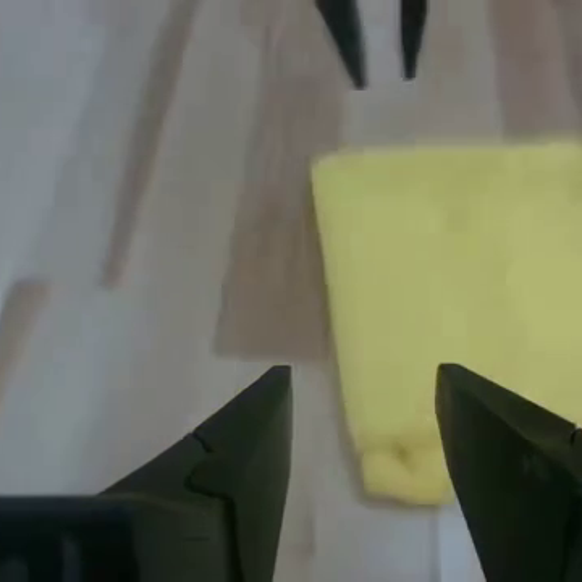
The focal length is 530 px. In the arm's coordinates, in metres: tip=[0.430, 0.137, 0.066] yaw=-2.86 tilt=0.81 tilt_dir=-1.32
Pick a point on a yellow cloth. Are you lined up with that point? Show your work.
Yellow cloth: pixel (544, 264)
Where the gripper would land if lowered vertically: (329, 454)
Offset right in the image ≈ 0.095 m
Offset up in the image ≈ 0.081 m
Image right, in the arm's axes = (cos(yaw), sin(yaw)) = (cos(-2.86), sin(-2.86)) = (-0.961, -0.278)
Image up, in the arm's axes = (-sin(yaw), cos(yaw)) = (0.278, -0.961)
Move = offset right × image right + offset up × image up = 0.095 × (-0.961, -0.278) + 0.081 × (0.278, -0.961) = (-0.069, -0.104) m
Goal = tip + move = (0.430, 0.137) + (-0.069, -0.104) = (0.361, 0.033) m
Distance to move = √((-0.069)² + (-0.104)²) = 0.125 m
Lined up (within 0.02 m)? 0.125 ≥ 0.02, so no
